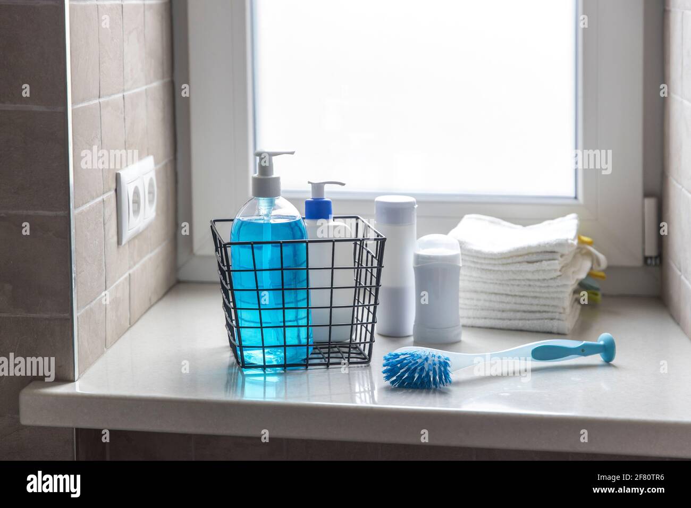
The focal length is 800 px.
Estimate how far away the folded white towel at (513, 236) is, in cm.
119.4
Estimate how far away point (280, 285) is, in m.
1.00
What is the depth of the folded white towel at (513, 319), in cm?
116.0
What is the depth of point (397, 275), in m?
1.11
